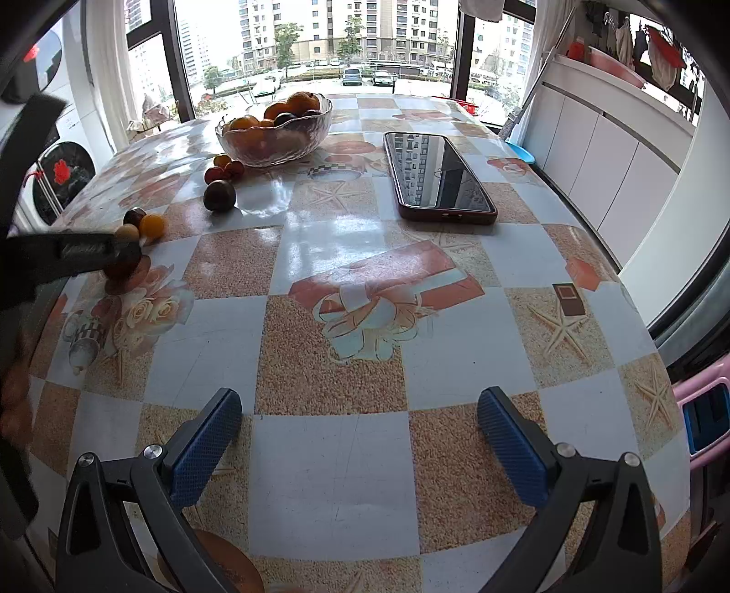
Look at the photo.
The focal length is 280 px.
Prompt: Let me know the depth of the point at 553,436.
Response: Along the camera's viewing axis, the point at 553,436 is 9.8 cm out.

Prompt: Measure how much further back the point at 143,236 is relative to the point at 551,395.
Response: Behind the point at 551,395, at a greater camera distance, sits the point at 143,236, by 6.7 cm.

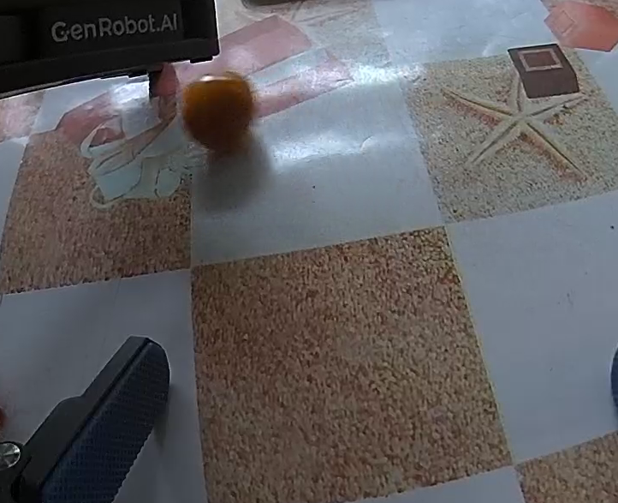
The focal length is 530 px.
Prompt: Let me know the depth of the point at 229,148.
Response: Along the camera's viewing axis, the point at 229,148 is 15.5 cm out.

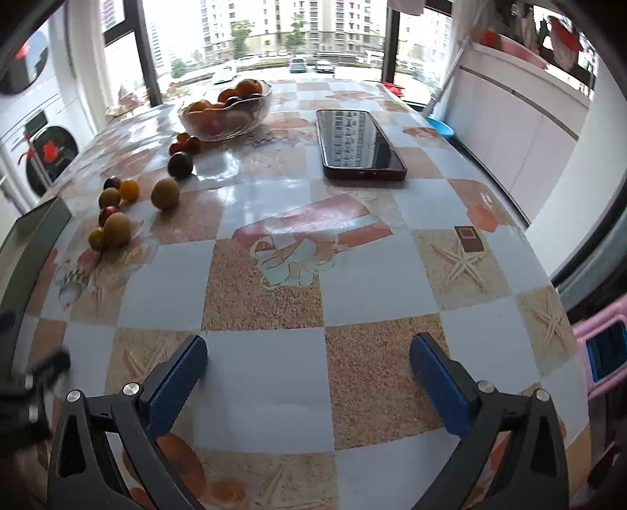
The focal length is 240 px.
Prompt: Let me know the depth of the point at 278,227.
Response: Along the camera's viewing axis, the point at 278,227 is 16.1 cm out.

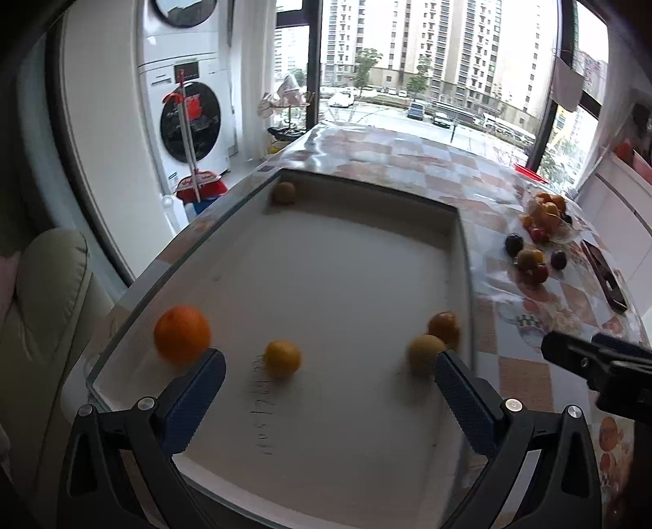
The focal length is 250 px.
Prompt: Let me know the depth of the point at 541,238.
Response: Along the camera's viewing axis, the point at 541,238 is 27.1 cm out.

